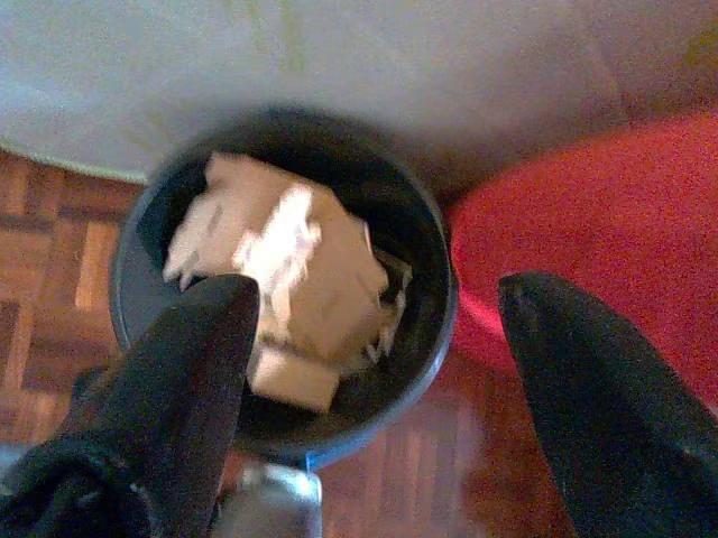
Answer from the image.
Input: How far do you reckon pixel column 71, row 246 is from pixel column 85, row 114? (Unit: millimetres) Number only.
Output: 331
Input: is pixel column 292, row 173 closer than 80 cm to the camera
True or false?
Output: True.
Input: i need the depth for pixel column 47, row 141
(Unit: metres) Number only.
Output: 0.531
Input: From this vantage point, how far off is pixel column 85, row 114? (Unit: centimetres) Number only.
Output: 45.4
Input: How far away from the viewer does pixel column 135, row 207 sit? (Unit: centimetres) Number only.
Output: 39.7
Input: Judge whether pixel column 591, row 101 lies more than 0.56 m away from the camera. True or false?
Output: False.
